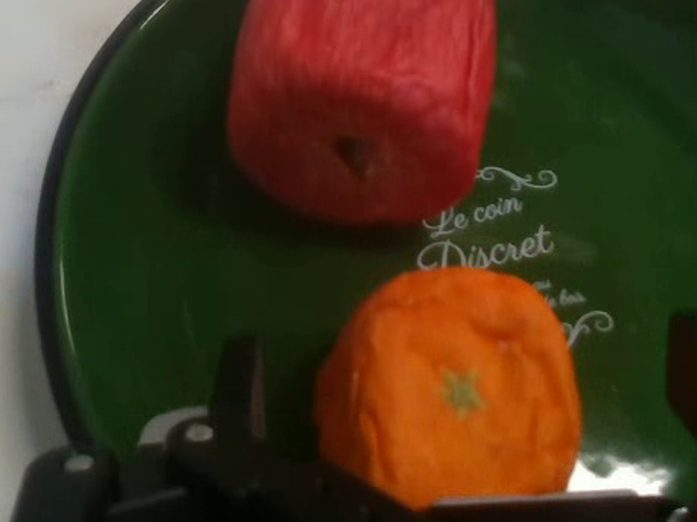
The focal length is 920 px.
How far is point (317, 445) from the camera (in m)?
0.227
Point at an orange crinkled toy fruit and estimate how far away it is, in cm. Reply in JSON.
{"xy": [451, 385], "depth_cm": 18.8}
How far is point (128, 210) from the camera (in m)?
0.240
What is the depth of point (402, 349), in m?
0.191
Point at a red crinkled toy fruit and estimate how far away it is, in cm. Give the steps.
Location: (359, 64)
Edges: (236, 50), (494, 85)
Span in the image = √((494 − 236)² + (85 − 50)²) = 260 px
Actual span ≈ 6.3 cm
Distance = focal length × actual span / span in the image = 920 × 6.3 / 260 = 22.3 cm
